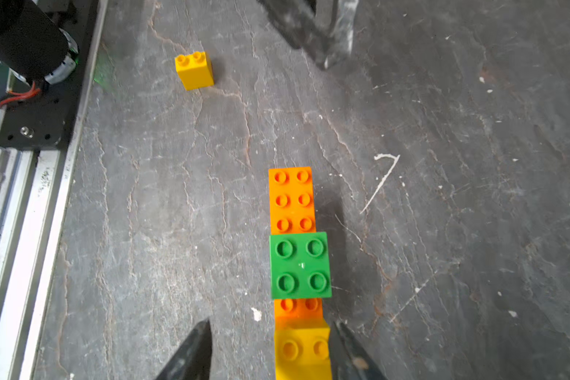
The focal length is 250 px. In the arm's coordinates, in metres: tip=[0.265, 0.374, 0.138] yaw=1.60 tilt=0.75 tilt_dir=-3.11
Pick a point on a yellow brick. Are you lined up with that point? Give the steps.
Yellow brick: pixel (302, 352)
Going straight down, the gripper lands at: (274, 308)
Error right in the image ≈ 0.015 m
Error up in the image ≈ -0.016 m
Image right, in the arm's axes = (cos(yaw), sin(yaw)) = (cos(1.60), sin(1.60)) = (-0.029, 1.000)
Image up, in the arm's axes = (-sin(yaw), cos(yaw)) = (-1.000, -0.029)
Move = error right × image right + error up × image up = 0.015 × (-0.029, 1.000) + (-0.016) × (-1.000, -0.029) = (0.016, 0.015) m
New position = tip + move = (0.265, 0.374) + (0.016, 0.015) = (0.281, 0.389) m
Distance to move = √(0.016² + 0.015²) = 0.022 m
Lined up (within 0.02 m)? 0.022 ≥ 0.02, so no
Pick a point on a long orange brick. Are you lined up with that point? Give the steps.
Long orange brick: pixel (291, 197)
Going straight down, the gripper lands at: (274, 308)
Error right in the image ≈ 0.012 m
Error up in the image ≈ 0.070 m
Image right, in the arm's axes = (cos(yaw), sin(yaw)) = (cos(1.60), sin(1.60)) = (-0.029, 1.000)
Image up, in the arm's axes = (-sin(yaw), cos(yaw)) = (-1.000, -0.029)
Move = error right × image right + error up × image up = 0.012 × (-0.029, 1.000) + 0.070 × (-1.000, -0.029) = (-0.070, 0.010) m
New position = tip + move = (0.265, 0.374) + (-0.070, 0.010) = (0.195, 0.384) m
Distance to move = √((-0.070)² + 0.010²) = 0.071 m
Lined up (within 0.02 m)? 0.071 ≥ 0.02, so no
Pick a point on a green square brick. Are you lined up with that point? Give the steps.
Green square brick: pixel (300, 265)
Going straight down, the gripper lands at: (274, 308)
Error right in the image ≈ 0.014 m
Error up in the image ≈ 0.025 m
Image right, in the arm's axes = (cos(yaw), sin(yaw)) = (cos(1.60), sin(1.60)) = (-0.029, 1.000)
Image up, in the arm's axes = (-sin(yaw), cos(yaw)) = (-1.000, -0.029)
Move = error right × image right + error up × image up = 0.014 × (-0.029, 1.000) + 0.025 × (-1.000, -0.029) = (-0.025, 0.013) m
New position = tip + move = (0.265, 0.374) + (-0.025, 0.013) = (0.240, 0.387) m
Distance to move = √((-0.025)² + 0.013²) = 0.028 m
Lined up (within 0.02 m)? 0.028 ≥ 0.02, so no
